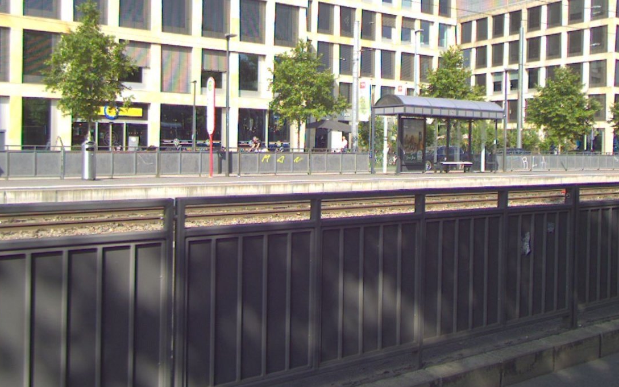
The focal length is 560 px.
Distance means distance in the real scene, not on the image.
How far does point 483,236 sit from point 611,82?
227 ft

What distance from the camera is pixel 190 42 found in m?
36.1

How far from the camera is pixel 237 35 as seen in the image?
38.3 m

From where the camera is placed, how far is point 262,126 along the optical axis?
4007 cm

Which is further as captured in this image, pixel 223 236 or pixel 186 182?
pixel 186 182

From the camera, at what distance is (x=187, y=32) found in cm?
3590

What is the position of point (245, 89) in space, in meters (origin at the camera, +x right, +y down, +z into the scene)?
(-4.54, -7.06, 39.03)

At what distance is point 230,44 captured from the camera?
124ft

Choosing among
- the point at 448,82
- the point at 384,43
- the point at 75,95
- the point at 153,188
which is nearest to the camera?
the point at 153,188

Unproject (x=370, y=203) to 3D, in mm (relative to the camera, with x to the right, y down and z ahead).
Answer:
(1485, 218, 13840)

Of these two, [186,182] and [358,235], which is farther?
[186,182]

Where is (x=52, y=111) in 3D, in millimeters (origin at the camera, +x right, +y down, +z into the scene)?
(-15206, -4669, 32188)

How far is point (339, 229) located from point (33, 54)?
30.4 metres

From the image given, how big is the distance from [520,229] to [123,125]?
3382 cm

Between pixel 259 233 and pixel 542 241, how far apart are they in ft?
11.9

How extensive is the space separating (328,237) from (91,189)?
305 inches

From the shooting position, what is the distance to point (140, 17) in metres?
34.5

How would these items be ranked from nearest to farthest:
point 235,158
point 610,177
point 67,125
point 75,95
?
point 235,158, point 610,177, point 75,95, point 67,125

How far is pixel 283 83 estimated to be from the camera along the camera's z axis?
3253cm

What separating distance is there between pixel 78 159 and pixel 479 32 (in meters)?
72.0

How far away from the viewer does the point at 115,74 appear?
29303 mm

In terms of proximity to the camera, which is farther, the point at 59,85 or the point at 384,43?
the point at 384,43

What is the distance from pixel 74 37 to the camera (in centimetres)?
2572
